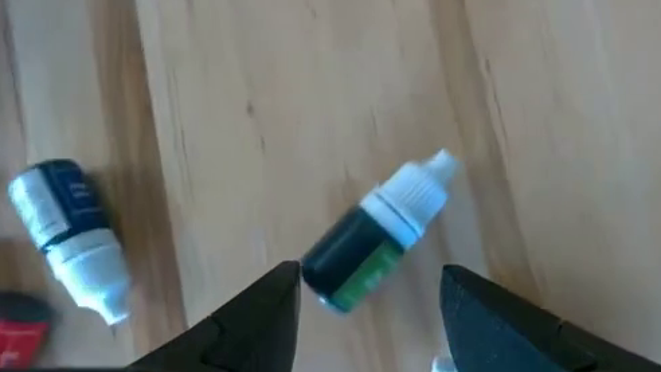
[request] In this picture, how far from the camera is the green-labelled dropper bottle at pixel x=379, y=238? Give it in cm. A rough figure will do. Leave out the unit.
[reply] 11
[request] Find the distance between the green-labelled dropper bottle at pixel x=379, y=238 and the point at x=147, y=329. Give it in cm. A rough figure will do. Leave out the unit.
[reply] 8
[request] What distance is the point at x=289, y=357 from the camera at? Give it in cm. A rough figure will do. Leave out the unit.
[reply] 9
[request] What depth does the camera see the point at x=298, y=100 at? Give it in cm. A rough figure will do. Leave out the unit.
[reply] 13
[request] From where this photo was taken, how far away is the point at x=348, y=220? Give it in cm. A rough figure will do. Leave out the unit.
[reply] 11
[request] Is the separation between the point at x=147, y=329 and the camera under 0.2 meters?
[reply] Yes
